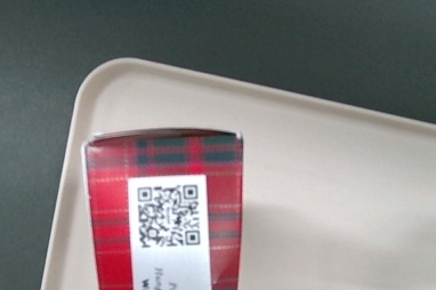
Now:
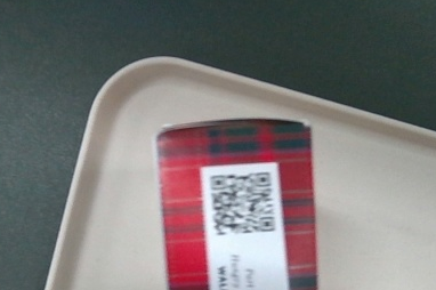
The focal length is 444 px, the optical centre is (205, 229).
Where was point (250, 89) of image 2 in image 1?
[190, 78]
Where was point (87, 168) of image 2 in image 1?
[75, 143]
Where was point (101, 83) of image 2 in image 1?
[80, 82]
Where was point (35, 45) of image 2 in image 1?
[33, 55]
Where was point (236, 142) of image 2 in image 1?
moved
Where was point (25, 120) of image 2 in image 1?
[29, 111]
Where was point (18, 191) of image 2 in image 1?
[28, 162]
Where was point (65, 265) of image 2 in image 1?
[65, 213]
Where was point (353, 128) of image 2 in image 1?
[270, 102]
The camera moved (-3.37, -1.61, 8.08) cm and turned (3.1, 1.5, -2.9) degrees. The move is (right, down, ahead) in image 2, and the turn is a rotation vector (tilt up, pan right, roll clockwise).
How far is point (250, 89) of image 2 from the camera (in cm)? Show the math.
Same point in image 1: (190, 78)
Lens distortion: small
With the camera's turn undone = (190, 78) rotated by (-3.1, -1.5, 2.9) degrees = (186, 103)
Shift in x = 186 - 250 = -64 px
Pixels from centre = 186 - 205 = -19 px
Depth = (focal length × move right - pixels from centre × move ahead) / shift = (444 × (-3.37) - (-19) × 8.08) / (-64) = (-1496.28 - (-153.52)) / (-64) = -1342.76 / (-64) = 21.0 cm
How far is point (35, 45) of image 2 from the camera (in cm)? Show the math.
Same point in image 1: (33, 55)
Lens distortion: small
With the camera's turn undone = (33, 55) rotated by (-3.1, -1.5, 2.9) degrees = (31, 72)
Shift in y = 72 - 45 = 27 px
Pixels from centre = 72 - 229 = -157 px
Depth = (focal length × move down - pixels from centre × move ahead) / shift = (444 × (-1.61) - (-157) × 8.08) / 27 = (-714.84 - (-1268.56)) / 27 = 553.72 / 27 = 20.5 cm
